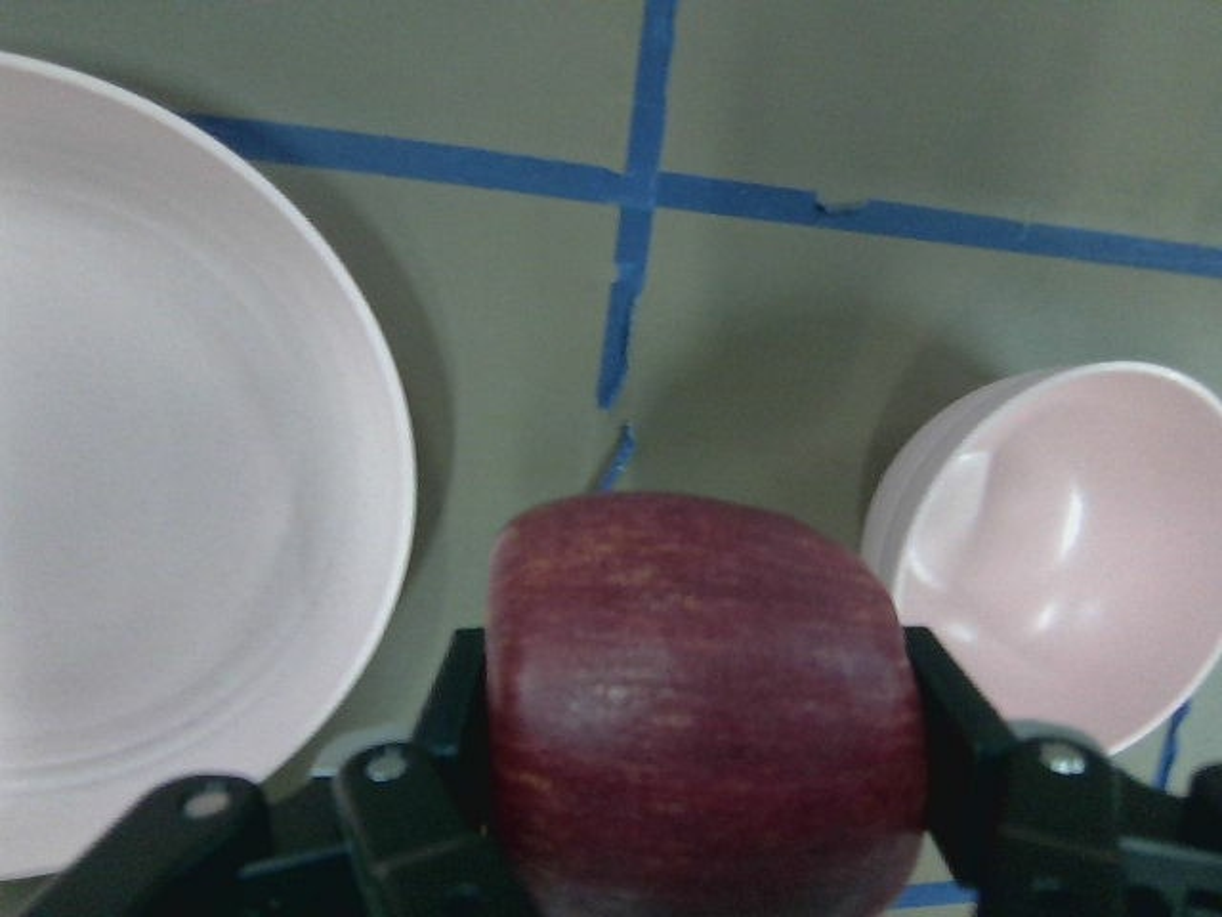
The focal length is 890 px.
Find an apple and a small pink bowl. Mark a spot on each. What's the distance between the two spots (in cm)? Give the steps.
Apple: pixel (707, 730), depth ≈ 11.5 cm
Small pink bowl: pixel (1045, 520), depth ≈ 30.3 cm
Offset in the image plane ≈ 13.2 cm
Depth offset = 30.3 − 11.5 = 18.8 cm
Total distance = √(offset in the image plane² + depth offset²) = √(13.2² + 18.8²) = 23.0 cm
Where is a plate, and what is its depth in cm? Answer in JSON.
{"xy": [210, 459], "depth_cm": 23.6}
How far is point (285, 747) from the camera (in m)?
0.23
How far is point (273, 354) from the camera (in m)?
0.23
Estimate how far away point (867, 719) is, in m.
0.12
